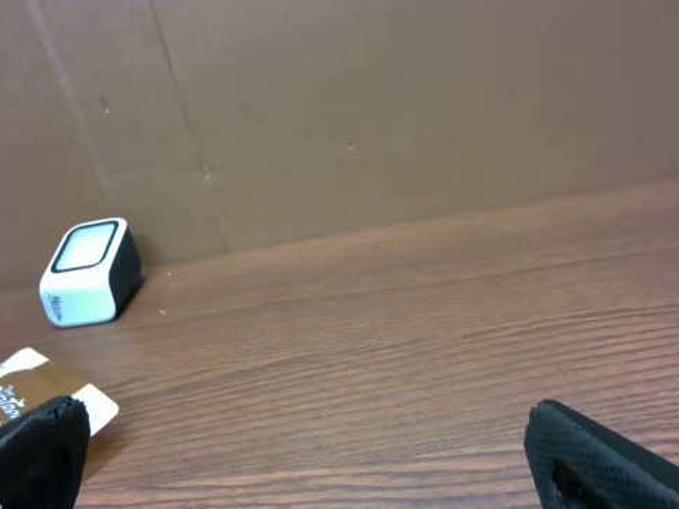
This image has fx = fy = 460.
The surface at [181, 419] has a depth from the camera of 14 inches.
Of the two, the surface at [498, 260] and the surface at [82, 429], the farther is the surface at [498, 260].
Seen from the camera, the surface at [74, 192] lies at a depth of 24 inches.
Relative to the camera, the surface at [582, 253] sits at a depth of 19 inches.
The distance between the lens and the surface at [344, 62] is 21 inches.
